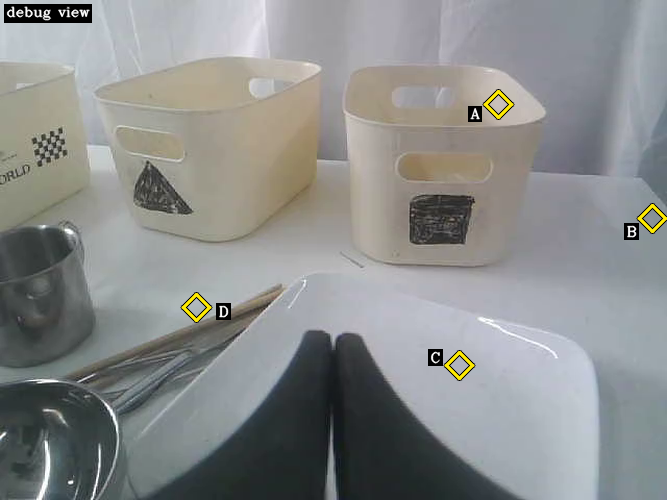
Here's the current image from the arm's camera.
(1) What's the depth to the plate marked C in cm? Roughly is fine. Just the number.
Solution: 35
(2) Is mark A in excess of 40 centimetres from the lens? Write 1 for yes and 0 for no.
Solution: 1
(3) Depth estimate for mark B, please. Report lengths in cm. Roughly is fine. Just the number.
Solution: 54
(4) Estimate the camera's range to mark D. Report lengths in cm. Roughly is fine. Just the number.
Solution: 43
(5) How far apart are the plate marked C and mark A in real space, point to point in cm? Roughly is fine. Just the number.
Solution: 30
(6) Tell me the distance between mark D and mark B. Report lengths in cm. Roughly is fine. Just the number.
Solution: 47
